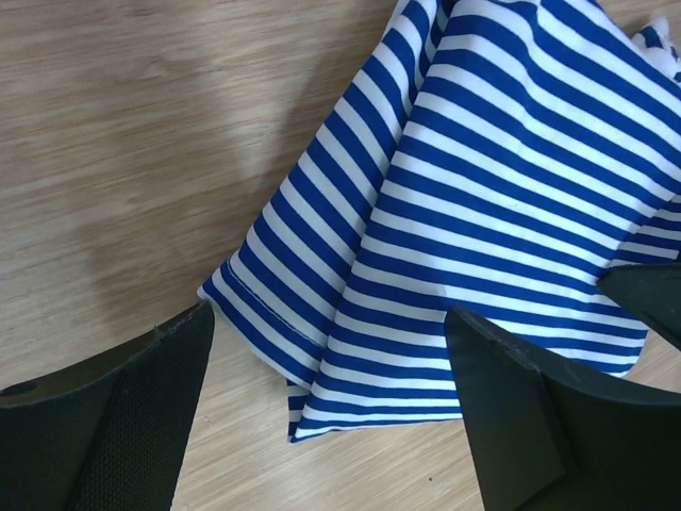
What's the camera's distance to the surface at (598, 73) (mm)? 154 mm.
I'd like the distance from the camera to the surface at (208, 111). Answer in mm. 128 mm.
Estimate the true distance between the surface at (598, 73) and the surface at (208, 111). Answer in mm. 141 mm.
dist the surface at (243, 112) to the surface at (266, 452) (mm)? 146 mm.
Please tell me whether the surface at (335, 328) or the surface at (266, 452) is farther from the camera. The surface at (266, 452).
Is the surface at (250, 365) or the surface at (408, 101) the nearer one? The surface at (408, 101).
